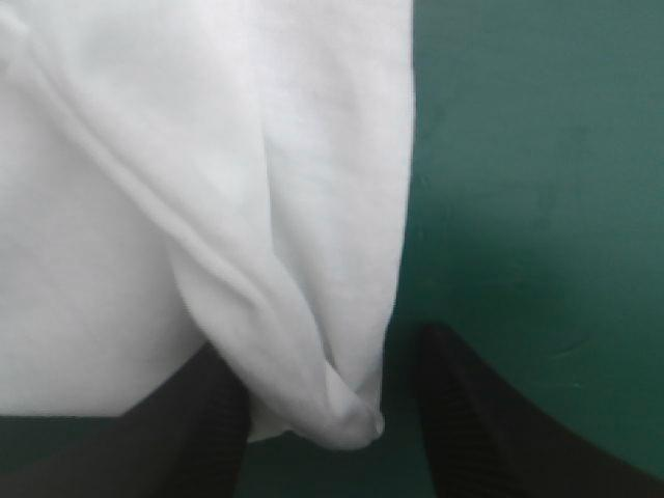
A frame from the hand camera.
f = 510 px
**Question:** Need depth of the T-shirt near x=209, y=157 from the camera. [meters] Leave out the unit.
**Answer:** 0.096

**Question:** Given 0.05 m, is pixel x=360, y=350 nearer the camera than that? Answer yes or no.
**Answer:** No

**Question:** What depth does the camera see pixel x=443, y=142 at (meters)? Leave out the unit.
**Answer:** 0.102

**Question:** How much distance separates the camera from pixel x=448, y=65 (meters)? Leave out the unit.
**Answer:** 0.098

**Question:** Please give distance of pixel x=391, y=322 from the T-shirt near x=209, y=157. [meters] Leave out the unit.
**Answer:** 0.053

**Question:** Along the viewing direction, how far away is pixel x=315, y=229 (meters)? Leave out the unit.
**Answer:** 0.101

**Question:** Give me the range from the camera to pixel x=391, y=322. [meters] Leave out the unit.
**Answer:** 0.115

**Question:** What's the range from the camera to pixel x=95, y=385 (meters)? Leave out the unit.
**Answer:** 0.114

